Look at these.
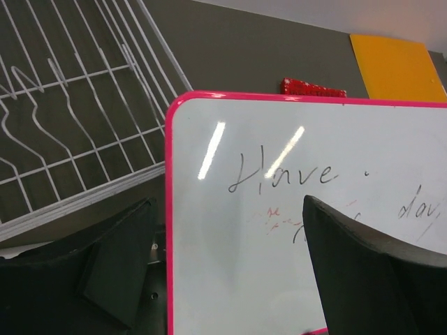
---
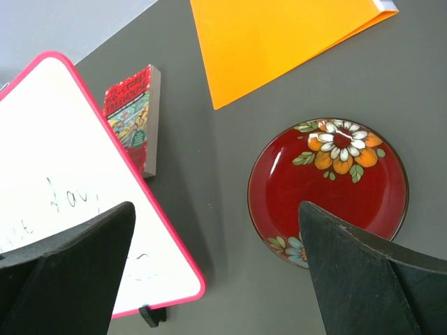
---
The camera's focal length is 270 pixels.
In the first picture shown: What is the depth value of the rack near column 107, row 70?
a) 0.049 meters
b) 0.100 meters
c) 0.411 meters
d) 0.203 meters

c

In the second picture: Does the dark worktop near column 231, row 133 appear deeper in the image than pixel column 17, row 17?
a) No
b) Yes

a

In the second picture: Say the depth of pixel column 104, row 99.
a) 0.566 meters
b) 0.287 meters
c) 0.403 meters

a

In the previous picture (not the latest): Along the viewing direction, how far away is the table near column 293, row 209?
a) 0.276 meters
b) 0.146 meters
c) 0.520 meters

a

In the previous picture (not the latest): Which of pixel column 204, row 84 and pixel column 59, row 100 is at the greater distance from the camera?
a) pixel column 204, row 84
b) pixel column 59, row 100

a

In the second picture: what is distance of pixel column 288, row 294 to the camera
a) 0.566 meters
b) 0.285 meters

b

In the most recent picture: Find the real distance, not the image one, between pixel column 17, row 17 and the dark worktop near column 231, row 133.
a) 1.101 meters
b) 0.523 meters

b

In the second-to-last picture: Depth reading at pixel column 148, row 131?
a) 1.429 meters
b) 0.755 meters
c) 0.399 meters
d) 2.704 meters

c

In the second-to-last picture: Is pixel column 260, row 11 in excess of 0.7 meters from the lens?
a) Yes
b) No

b

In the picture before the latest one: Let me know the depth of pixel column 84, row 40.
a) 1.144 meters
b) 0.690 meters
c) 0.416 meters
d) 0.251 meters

c

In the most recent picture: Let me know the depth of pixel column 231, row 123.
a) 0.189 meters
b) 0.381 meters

b

